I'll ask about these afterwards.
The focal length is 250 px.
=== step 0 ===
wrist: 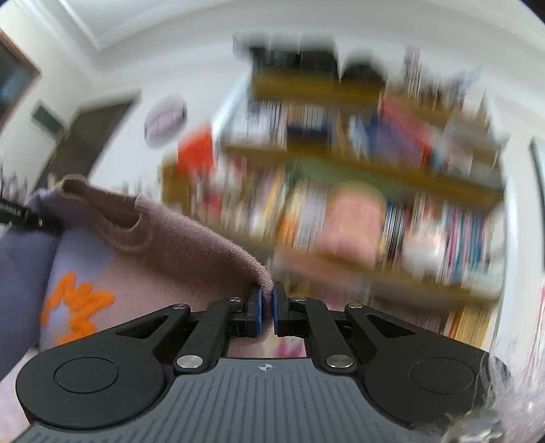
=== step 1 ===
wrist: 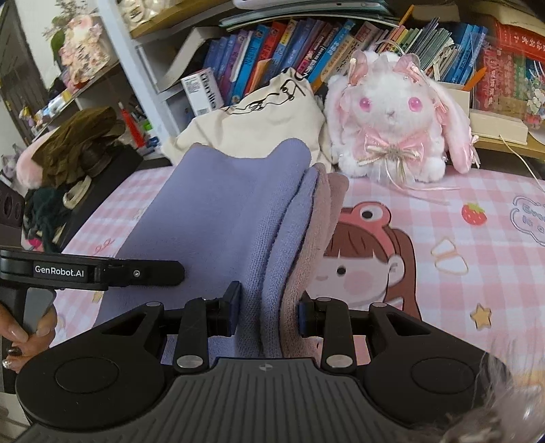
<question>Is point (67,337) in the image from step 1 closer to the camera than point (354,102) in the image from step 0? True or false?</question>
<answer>true</answer>
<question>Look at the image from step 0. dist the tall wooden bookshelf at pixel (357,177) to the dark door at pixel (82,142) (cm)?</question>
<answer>218.2cm</answer>
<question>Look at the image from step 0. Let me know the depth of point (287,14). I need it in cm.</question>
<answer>99.9cm</answer>
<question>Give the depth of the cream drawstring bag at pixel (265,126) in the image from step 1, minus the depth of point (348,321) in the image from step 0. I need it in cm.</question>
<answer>31.2cm</answer>
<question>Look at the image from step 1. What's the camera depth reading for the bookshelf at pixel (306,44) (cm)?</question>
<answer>33.8cm</answer>
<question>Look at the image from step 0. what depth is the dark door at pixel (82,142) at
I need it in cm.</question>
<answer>168.8cm</answer>
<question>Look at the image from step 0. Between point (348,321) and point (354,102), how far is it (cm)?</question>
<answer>84.4cm</answer>
